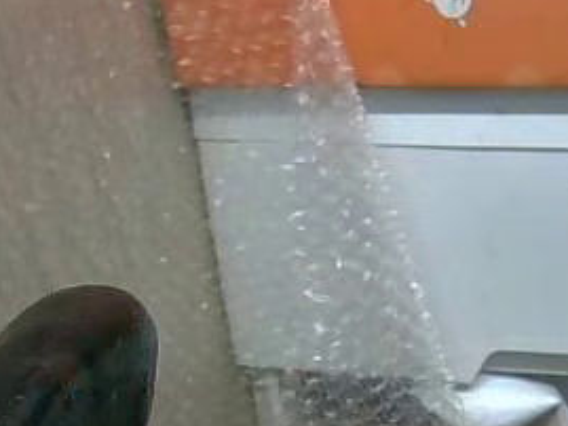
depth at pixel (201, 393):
43.1cm
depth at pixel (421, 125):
40.5cm
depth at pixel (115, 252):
36.6cm
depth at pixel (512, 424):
45.7cm
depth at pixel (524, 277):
42.4cm
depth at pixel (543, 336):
43.5cm
